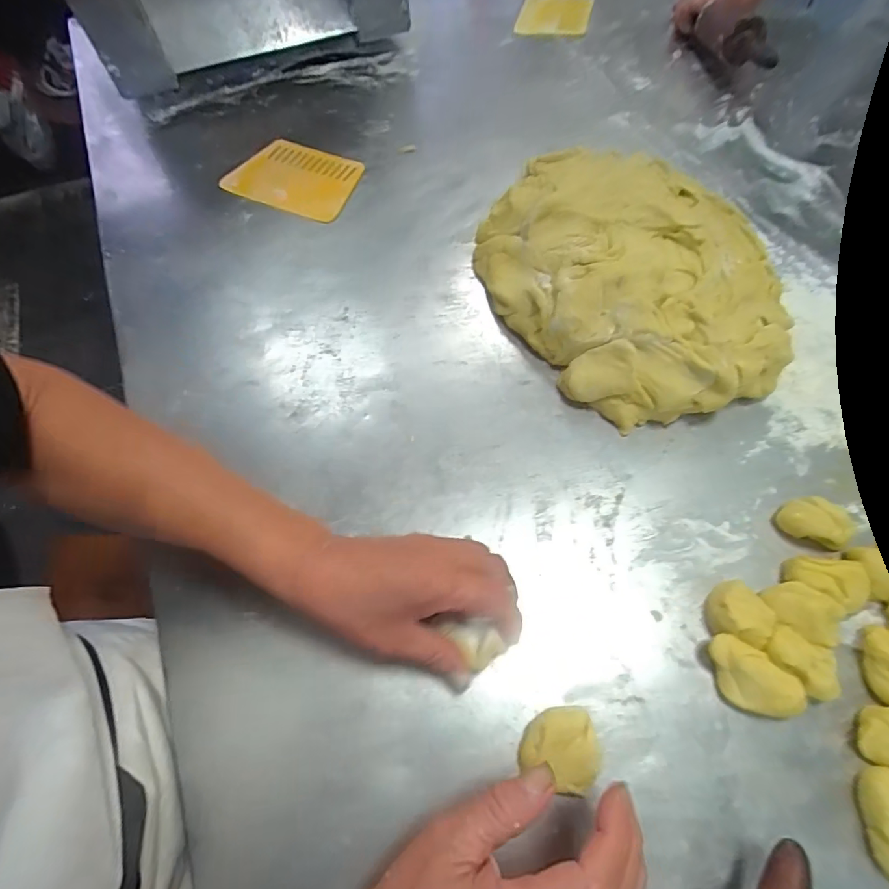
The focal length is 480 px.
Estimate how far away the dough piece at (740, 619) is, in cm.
34.5
